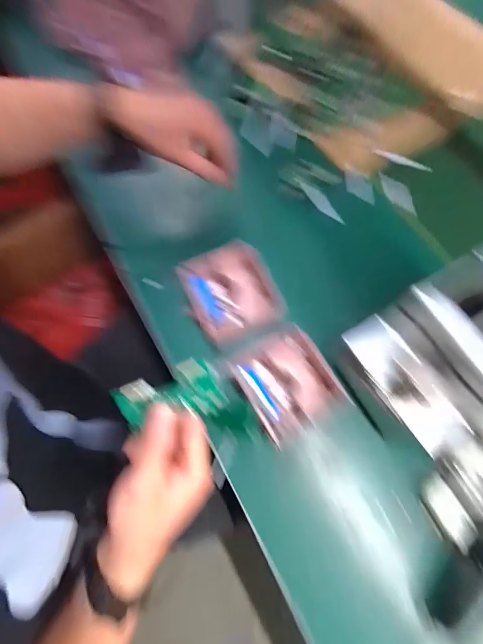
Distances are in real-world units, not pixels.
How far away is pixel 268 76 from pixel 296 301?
46.3cm

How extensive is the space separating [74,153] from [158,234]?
18.9cm

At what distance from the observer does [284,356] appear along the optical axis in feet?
1.245

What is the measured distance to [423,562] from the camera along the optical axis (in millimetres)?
364

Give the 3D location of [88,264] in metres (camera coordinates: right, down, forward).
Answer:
(-0.555, -0.208, 1.096)

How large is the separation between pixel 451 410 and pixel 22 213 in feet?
4.215

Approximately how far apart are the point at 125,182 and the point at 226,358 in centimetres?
27.6

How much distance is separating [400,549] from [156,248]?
23.27 inches

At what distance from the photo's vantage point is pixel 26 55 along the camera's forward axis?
580 mm

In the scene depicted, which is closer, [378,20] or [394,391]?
[394,391]

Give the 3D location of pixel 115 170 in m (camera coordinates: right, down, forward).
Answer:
(-0.163, -0.196, 0.391)

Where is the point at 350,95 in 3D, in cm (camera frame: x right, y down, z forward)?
(19.1, -39.5, 52.7)

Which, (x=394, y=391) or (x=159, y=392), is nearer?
(x=159, y=392)

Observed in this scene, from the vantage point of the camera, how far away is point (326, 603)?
369mm

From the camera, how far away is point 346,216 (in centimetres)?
53.3

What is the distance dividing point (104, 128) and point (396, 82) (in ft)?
1.719

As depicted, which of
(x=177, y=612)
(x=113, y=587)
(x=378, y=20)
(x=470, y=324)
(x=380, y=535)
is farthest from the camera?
(x=378, y=20)

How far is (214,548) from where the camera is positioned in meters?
0.759

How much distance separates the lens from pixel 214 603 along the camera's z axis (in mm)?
684

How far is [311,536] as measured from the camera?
41.4cm

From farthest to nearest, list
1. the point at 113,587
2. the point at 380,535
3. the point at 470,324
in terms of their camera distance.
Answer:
the point at 380,535 → the point at 470,324 → the point at 113,587

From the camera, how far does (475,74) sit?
87.0 centimetres

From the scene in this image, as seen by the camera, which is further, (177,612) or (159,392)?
(177,612)
